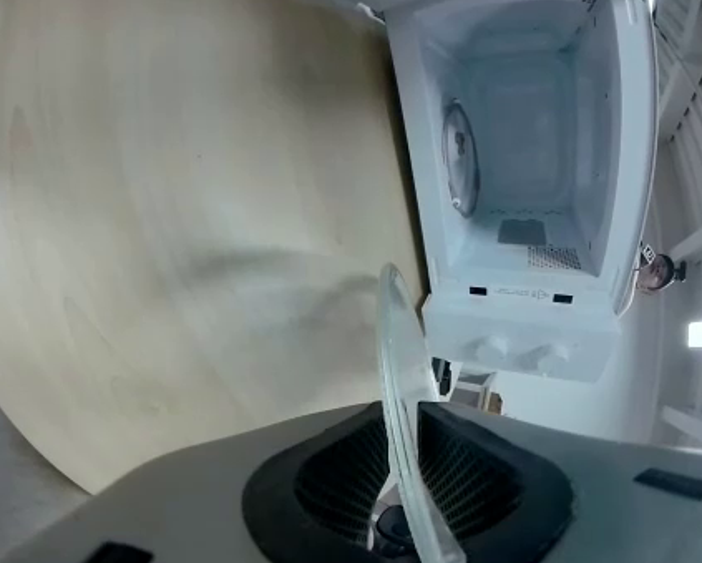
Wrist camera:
Q: Say whether pixel (246, 440) sits closer to the lens than pixel (508, 457) does. Yes or no?
A: No
Q: Say whether pixel (375, 439) sits closer to the lens than pixel (578, 146) does. Yes or no?
A: Yes
Q: Say whether pixel (576, 213) sits closer to the lens than pixel (274, 181) does. Yes or no?
A: No
Q: Find the depth of pixel (453, 140). Answer in cm.
A: 30.6
